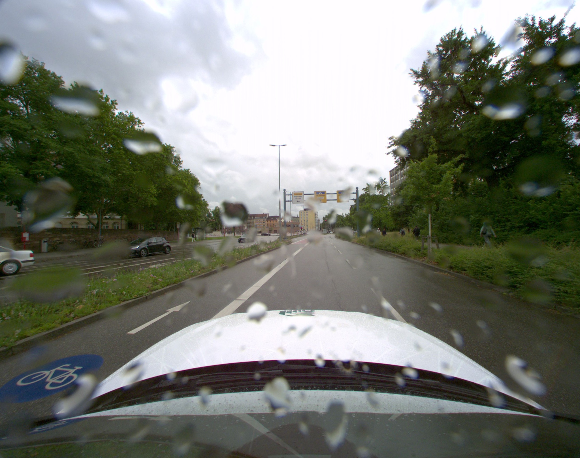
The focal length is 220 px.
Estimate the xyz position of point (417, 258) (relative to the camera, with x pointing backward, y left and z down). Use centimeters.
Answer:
(-1070, -609, 148)

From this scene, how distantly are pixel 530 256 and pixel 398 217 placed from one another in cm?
4054

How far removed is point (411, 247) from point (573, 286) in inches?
314

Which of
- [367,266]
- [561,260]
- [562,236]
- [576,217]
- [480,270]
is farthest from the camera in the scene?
[576,217]

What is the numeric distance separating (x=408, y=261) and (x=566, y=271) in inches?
254

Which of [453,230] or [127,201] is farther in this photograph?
[127,201]

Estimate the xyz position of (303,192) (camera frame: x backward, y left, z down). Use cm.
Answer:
(-3210, -144, -509)

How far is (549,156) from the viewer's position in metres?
16.0

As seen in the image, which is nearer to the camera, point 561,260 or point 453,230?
point 561,260

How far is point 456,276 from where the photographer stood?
7.04 metres

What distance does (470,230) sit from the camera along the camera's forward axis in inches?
646

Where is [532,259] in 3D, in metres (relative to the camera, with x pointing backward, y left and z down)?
(-4.94, -5.42, 0.71)

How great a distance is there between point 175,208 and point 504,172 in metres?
43.4

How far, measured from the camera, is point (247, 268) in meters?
8.55

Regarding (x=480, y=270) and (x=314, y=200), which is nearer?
(x=480, y=270)

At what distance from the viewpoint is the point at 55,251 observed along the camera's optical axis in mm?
20543

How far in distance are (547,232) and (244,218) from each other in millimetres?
68028

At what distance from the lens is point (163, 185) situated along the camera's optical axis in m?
31.1

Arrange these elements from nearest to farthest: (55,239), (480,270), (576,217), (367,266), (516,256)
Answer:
(516,256)
(480,270)
(367,266)
(576,217)
(55,239)

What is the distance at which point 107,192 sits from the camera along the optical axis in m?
23.7

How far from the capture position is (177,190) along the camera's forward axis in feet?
97.7

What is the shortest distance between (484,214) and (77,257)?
31425 millimetres

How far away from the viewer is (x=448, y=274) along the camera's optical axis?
23.9 feet
